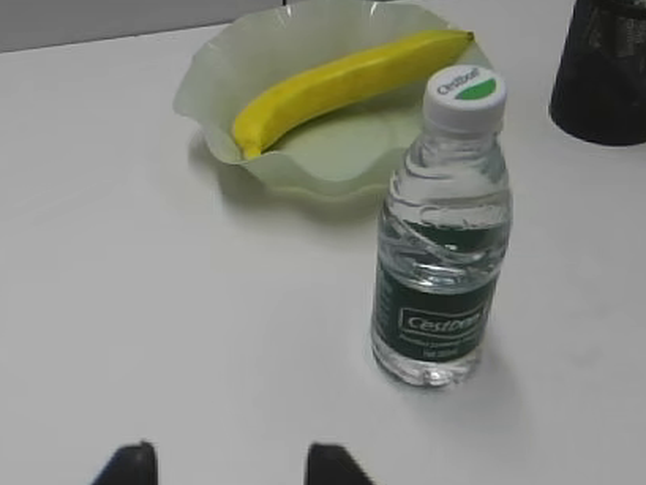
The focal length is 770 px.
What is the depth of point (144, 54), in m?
0.677
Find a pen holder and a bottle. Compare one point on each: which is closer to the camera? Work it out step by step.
Pen holder: at (629, 51), depth ≈ 48.7 cm
Bottle: at (447, 210), depth ≈ 32.8 cm
Depths: 32.8 < 48.7
Closer to the camera: bottle
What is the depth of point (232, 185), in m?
0.545
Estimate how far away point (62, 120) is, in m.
0.622
